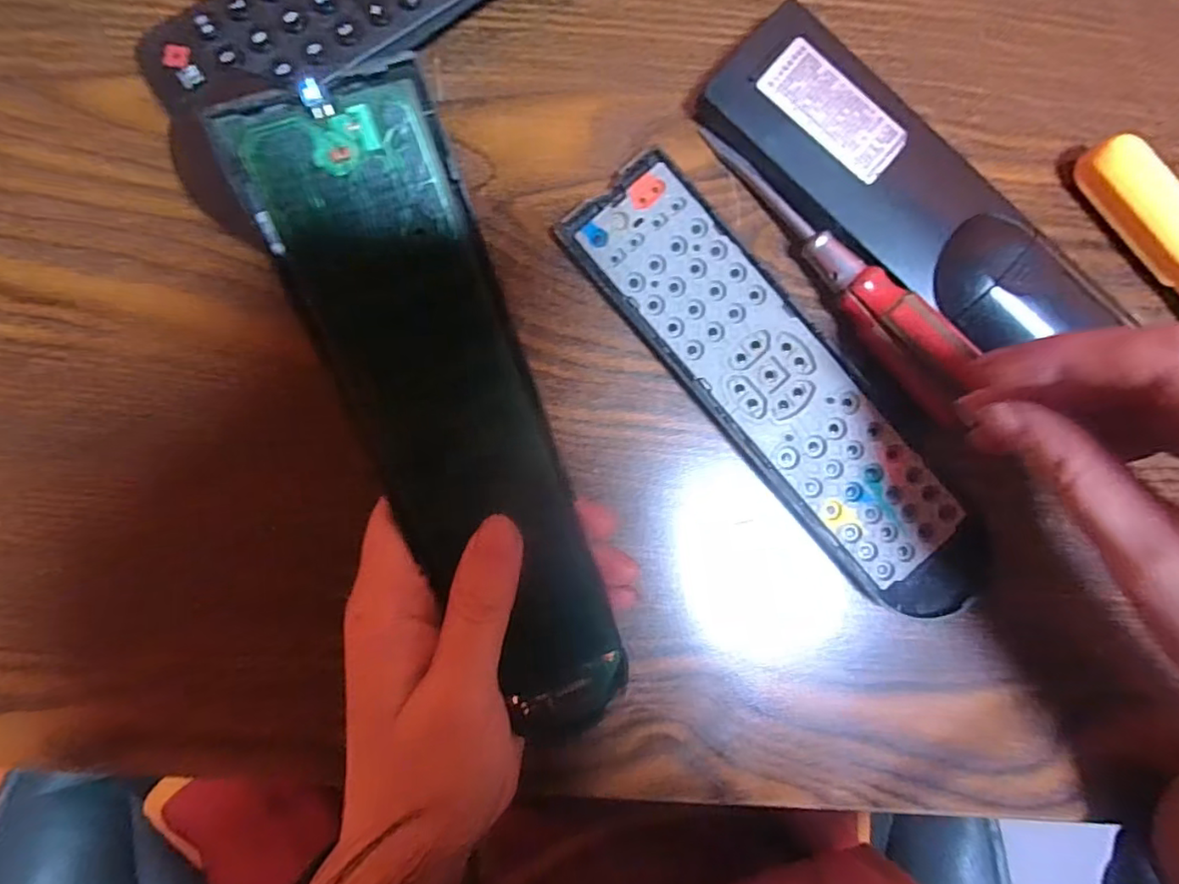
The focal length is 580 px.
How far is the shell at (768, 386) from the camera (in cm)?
21.3
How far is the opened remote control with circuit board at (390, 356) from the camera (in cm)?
16.2
